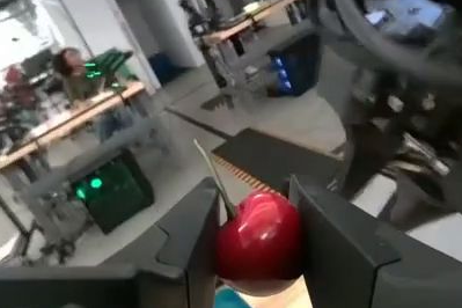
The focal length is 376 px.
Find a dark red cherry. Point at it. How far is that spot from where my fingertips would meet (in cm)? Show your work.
Where the fingertips would meet: at (253, 193), depth ≈ 11.0 cm
Dark red cherry: at (257, 242), depth ≈ 8.6 cm
Forward = object depth - fingertip depth = 8.6 - 11.0 = -2.4 cm
Right of the fingertips ≈ -0.1 cm
Down from the fingertips ≈ 0.7 cm
Straight-line distance = √(forward² + right² + down²) = √((-2.4)² + (-0.1)² + 0.7²) = 2.5 cm
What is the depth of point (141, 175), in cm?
289.4
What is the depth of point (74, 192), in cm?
272.0
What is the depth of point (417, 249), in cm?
6.3
